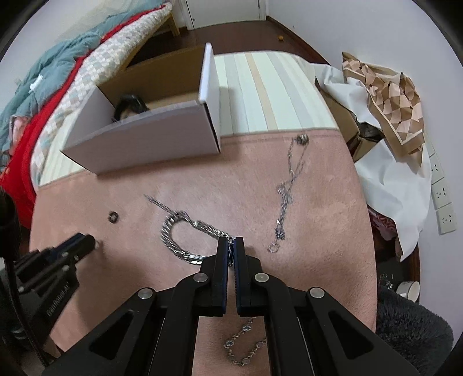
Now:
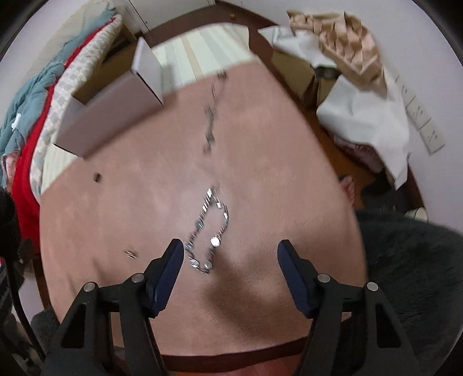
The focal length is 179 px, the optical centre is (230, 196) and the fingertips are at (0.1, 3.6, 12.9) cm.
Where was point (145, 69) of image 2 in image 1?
[212, 97]
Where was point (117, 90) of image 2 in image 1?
[169, 119]
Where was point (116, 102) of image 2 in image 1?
[160, 132]
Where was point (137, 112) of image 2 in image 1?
[183, 152]
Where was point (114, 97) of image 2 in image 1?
[161, 125]
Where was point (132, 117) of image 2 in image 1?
[175, 155]
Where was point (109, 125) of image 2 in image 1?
[141, 155]
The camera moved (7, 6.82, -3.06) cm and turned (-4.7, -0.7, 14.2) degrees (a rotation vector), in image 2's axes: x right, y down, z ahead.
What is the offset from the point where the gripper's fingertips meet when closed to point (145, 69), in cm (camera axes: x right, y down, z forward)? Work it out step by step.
Match in image 1: (212, 97)
Lens distortion: too large to triangulate
Estimated depth ≈ 16.6 cm
Right of the camera ≈ -10.9 cm
Down from the camera ≈ -16.3 cm
Offset = (right, down, depth) - fingertips = (-10.9, -16.3, 16.6) - (0.1, 3.6, 12.9) = (-11.0, -19.9, 3.7) cm
Between the fingers? no
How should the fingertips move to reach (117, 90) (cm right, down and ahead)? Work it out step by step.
Match in image 1: (169, 119)
Lens distortion: too large to triangulate
Estimated depth ≈ 15.2 cm
Right of the camera ≈ -13.3 cm
Down from the camera ≈ -12.5 cm
Offset = (right, down, depth) - fingertips = (-13.3, -12.5, 15.2) - (0.1, 3.6, 12.9) = (-13.4, -16.1, 2.3) cm
Between the fingers? no
